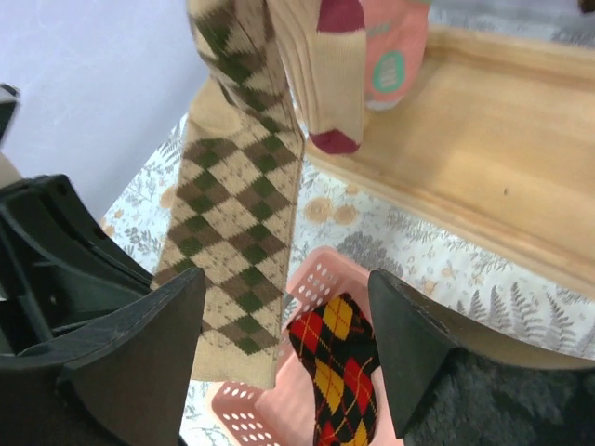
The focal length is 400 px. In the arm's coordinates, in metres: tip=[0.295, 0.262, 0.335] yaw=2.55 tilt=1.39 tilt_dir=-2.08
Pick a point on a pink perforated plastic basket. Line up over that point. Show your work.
Pink perforated plastic basket: at (266, 417)
Where the gripper would land: (423, 384)
Offset right in the picture: about -0.177 m
Offset up in the picture: about -0.027 m
Picture right, in the arm's axes = (cos(yaw), sin(yaw)) = (cos(2.55), sin(2.55)) = (-0.830, 0.558)
Picture up, in the arm's axes = (-sin(yaw), cos(yaw)) = (-0.558, -0.830)
Move = offset right * picture right + offset up * picture up = -0.177 * (-0.830, 0.558) + (-0.027) * (-0.558, -0.830) = (0.162, -0.076) m
Goal = tip + move = (0.295, 0.262) + (0.162, -0.076) = (0.457, 0.186) m
Length of the move = sqrt(0.162^2 + (-0.076)^2) = 0.179 m
Lined up already (within 0.02 m)? 0.179 >= 0.02, so no
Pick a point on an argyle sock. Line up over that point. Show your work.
Argyle sock: at (236, 190)
Where the gripper would land: (423, 384)
Offset right in the picture: about -0.051 m
Offset up in the picture: about 0.078 m
Picture right, in the arm's axes = (cos(yaw), sin(yaw)) = (cos(2.55), sin(2.55)) = (-0.830, 0.558)
Picture up, in the arm's axes = (-sin(yaw), cos(yaw)) = (-0.558, -0.830)
Move = offset right * picture right + offset up * picture up = -0.051 * (-0.830, 0.558) + 0.078 * (-0.558, -0.830) = (-0.001, -0.093) m
Goal = tip + move = (0.295, 0.262) + (-0.001, -0.093) = (0.294, 0.169) m
Length of the move = sqrt((-0.001)^2 + (-0.093)^2) = 0.093 m
Lined up already (within 0.02 m)? 0.093 >= 0.02, so no
